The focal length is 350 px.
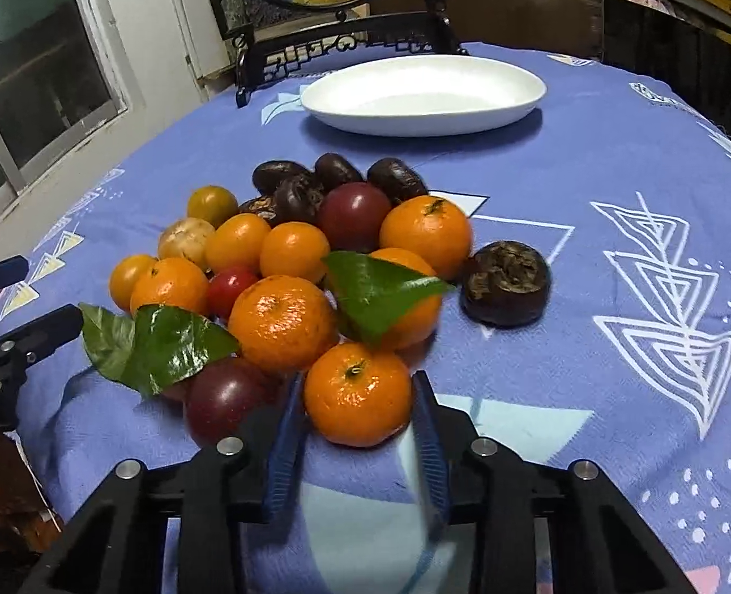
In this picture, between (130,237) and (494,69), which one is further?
(494,69)

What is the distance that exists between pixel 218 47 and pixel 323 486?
5.826ft

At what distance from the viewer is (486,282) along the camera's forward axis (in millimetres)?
142

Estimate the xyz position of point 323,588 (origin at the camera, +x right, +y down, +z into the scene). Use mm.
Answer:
(-12, 89, 78)

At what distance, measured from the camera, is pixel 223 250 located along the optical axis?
17.5cm

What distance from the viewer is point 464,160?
24.8cm

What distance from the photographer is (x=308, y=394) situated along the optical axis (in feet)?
0.380

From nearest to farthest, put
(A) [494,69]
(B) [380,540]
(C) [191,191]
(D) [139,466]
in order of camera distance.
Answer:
(D) [139,466] → (B) [380,540] → (C) [191,191] → (A) [494,69]

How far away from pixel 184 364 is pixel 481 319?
0.402ft

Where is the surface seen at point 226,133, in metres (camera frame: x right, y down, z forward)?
(-0.177, -0.209, 0.385)

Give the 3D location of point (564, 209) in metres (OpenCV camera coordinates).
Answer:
(0.130, -0.056, 0.196)

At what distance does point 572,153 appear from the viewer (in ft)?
0.791

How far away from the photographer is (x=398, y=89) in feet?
1.222

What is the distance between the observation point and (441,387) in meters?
0.134

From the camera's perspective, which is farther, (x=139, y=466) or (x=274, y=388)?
(x=274, y=388)

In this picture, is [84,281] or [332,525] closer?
[332,525]

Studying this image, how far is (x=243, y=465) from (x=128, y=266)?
164 millimetres

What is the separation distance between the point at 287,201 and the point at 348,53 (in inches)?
19.41

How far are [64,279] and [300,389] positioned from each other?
11.37 inches

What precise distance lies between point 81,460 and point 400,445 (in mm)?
159

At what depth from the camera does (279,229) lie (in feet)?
0.549

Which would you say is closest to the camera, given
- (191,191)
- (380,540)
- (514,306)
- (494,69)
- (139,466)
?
(139,466)

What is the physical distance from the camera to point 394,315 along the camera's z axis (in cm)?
10.7
